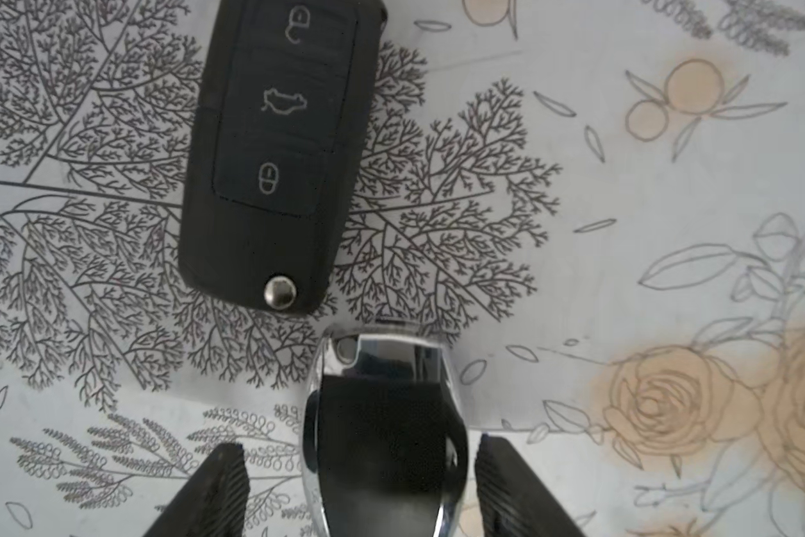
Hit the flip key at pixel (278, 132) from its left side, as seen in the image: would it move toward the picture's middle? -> yes
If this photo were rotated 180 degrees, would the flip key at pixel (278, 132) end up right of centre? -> yes
